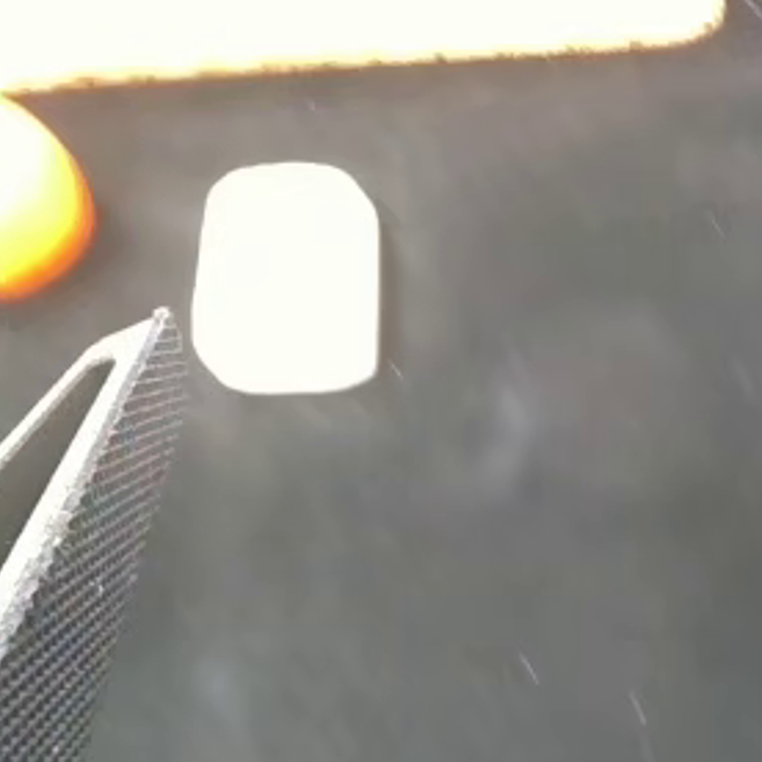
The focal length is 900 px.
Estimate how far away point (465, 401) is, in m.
0.313
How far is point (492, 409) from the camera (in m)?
0.309
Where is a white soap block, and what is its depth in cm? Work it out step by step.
Location: (285, 316)
Opposite edges: (197, 278), (379, 278)
Size in pixels = 379 − 197 = 182 px
Real size ≈ 7.3 cm
Depth = focal length × real size ÷ size in pixels = 900 × 7.3 ÷ 182 = 36.1 cm
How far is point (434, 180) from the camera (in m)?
0.370
